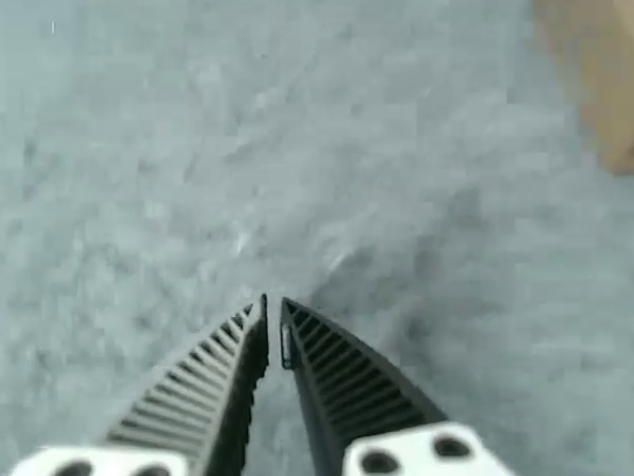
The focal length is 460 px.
Verify: the point at (431, 351) has smaller depth from the camera than the point at (388, 170). Reply YES or NO. YES.
Verify: the point at (579, 463) has smaller depth from the camera than the point at (327, 67). Reply YES or NO. YES.
What's the distance from my viewpoint to the point at (453, 278)? Tell me briefly. The camera is 7.4 in from the point at (453, 278).
Depth estimate for the point at (256, 236), please. Tell me briefly. About 7.9 in from the camera.
The point at (623, 414) — depth? Tell me briefly. Close to 6.4 in.
How far are the point at (327, 67) and the point at (453, 278) from each other? Tell me briefly. The distance is about 5.0 in.
how far apart the point at (388, 170) and the point at (431, 351)
Tell me briefly. 3.2 in or so.
